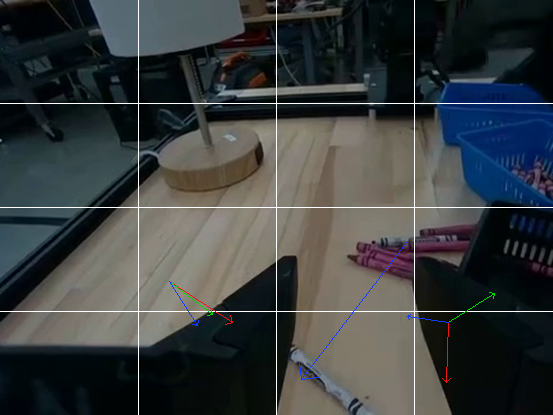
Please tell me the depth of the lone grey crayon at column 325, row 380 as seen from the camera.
0.249 m.
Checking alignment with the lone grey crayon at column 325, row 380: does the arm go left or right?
Left.
